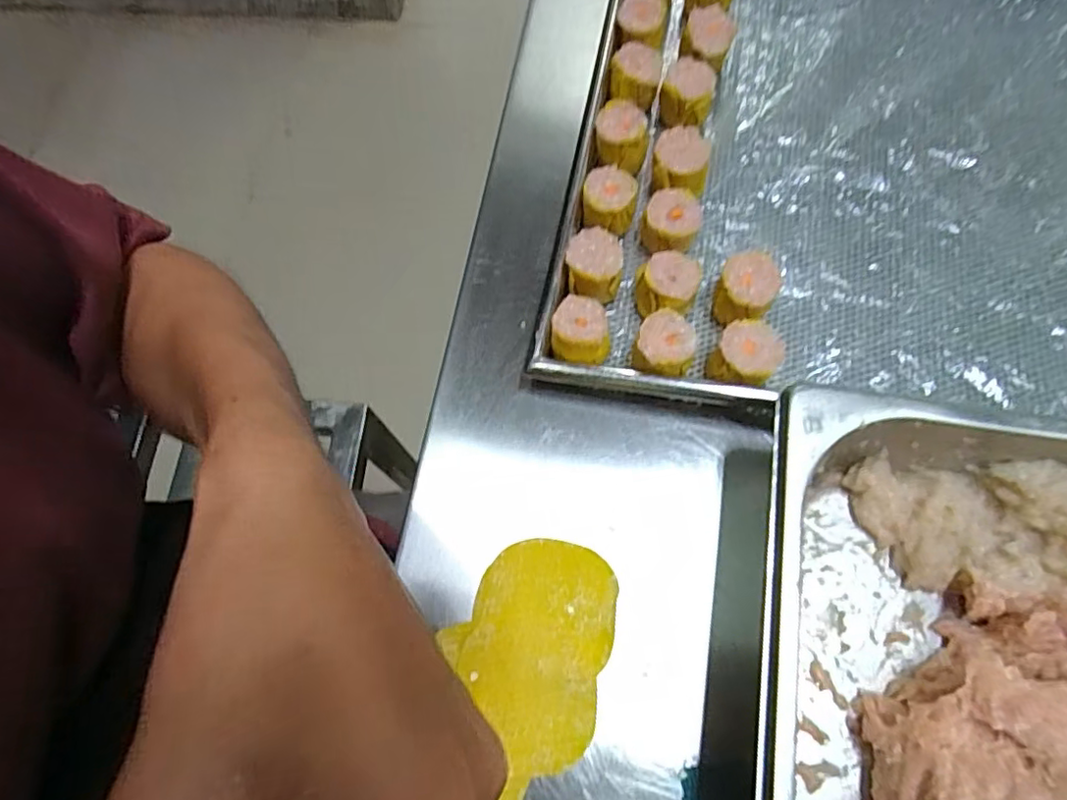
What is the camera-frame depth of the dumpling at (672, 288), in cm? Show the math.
Edges: (634, 284), (700, 284)
Actual size parallel to the image plane ≈ 4.1 cm
Apparent size = 700 − 634 = 66 px
Focal length ≈ 590 px
Depth = focal length × actual size / apparent size = 590 × 4.1 / 66 = 36.7 cm
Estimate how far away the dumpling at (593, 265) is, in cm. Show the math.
Edges: (600, 228), (600, 303)
Actual size parallel to the image plane ≈ 4.8 cm
Apparent size = 303 − 228 = 75 px
Depth = focal length × actual size / apparent size = 590 × 4.8 / 75 = 37.8 cm
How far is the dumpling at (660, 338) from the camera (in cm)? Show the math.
Edges: (665, 308), (665, 377)
Actual size parallel to the image plane ≈ 4.1 cm
Apparent size = 377 − 308 = 69 px
Depth = focal length × actual size / apparent size = 590 × 4.1 / 69 = 35.1 cm
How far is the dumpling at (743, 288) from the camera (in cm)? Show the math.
Edges: (747, 250), (747, 319)
Actual size parallel to the image plane ≈ 4.3 cm
Apparent size = 319 − 250 = 69 px
Depth = focal length × actual size / apparent size = 590 × 4.3 / 69 = 36.8 cm
